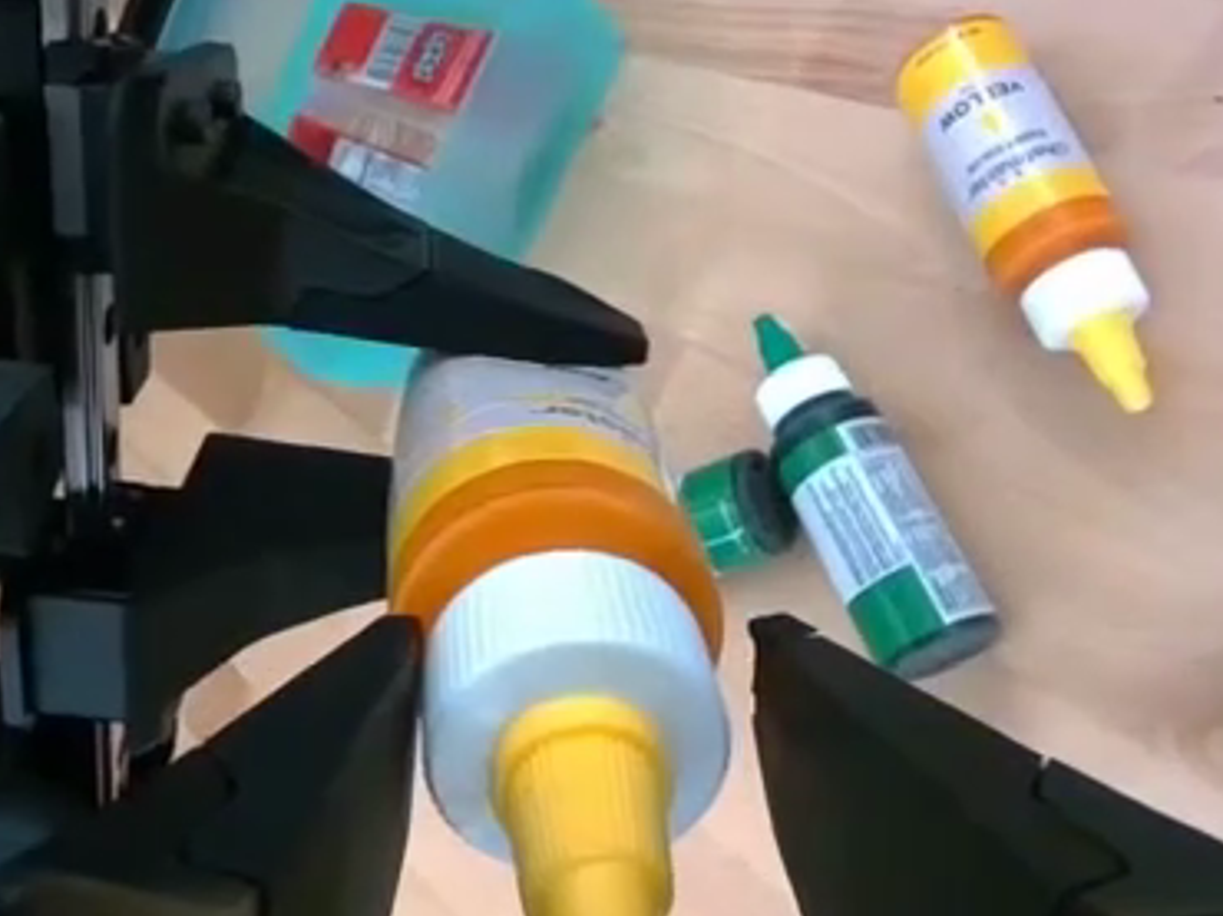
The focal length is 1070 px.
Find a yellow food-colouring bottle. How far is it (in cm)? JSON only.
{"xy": [550, 563], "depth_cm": 10.2}
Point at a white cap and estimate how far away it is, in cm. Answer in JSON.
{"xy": [1092, 286], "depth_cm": 27.0}
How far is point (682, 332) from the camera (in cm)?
38.7
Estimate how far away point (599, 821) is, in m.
0.083
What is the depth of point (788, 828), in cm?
9.5
